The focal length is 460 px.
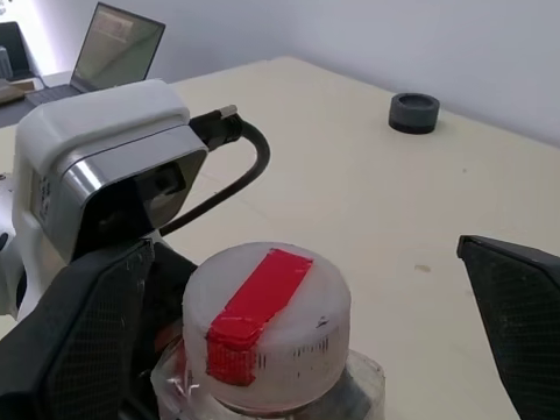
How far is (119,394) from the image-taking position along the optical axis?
77 mm

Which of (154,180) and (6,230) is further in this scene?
(6,230)

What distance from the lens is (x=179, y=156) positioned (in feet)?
0.40

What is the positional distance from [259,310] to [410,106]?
62.9cm

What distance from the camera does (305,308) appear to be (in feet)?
0.31

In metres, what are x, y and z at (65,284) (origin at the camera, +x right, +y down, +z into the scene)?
(-0.034, 0.012, 0.072)

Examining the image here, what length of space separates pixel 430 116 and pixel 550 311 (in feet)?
1.93

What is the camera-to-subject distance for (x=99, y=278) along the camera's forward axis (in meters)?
0.07

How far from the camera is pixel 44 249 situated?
13.7 cm

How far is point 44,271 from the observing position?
5.78 inches

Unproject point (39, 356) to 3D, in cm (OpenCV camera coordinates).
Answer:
(-3.1, 1.9, 5.8)

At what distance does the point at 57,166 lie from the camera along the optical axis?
0.11 metres

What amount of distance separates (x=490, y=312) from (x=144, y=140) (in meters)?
0.09

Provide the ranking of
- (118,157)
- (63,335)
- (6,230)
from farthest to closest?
1. (6,230)
2. (118,157)
3. (63,335)

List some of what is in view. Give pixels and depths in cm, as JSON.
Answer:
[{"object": "white cap", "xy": [267, 319], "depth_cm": 9.1}]

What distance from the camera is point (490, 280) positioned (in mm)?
94

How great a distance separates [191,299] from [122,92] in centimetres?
6.3

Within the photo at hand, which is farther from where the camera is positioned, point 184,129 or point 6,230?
point 6,230
